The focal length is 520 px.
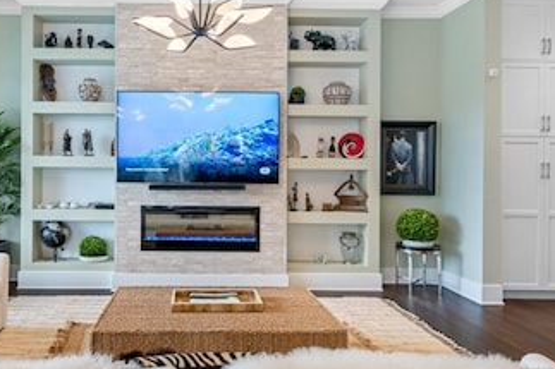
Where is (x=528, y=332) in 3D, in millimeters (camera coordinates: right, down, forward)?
(1825, 1099, 4229)

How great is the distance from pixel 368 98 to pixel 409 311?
2.07 m

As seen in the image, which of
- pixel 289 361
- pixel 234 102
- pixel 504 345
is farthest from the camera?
pixel 234 102

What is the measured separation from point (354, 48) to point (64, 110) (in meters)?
3.02

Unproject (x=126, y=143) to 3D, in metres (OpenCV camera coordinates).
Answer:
(-1.44, -0.39, 4.72)

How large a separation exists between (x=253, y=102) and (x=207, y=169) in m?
0.77

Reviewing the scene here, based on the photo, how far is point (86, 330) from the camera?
356 centimetres

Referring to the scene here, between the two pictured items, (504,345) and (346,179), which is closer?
(504,345)

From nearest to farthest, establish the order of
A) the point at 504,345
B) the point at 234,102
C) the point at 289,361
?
the point at 289,361 → the point at 504,345 → the point at 234,102

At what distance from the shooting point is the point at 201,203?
4959mm

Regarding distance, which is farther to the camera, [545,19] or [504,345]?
[545,19]

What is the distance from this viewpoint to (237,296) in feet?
10.5

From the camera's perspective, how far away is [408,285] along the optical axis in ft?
17.9

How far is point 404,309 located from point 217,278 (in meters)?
1.67

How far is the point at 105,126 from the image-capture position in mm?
5160

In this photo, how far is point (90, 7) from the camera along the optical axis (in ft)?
15.7

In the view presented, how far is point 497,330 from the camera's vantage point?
4.23 meters

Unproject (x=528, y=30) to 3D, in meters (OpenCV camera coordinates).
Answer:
(2.24, -1.42, 5.13)

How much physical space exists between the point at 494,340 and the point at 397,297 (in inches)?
44.4

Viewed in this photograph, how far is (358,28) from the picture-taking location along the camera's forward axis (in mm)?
5571

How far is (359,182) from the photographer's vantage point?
5.53 meters

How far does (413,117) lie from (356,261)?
162 centimetres

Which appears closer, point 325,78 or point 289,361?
point 289,361
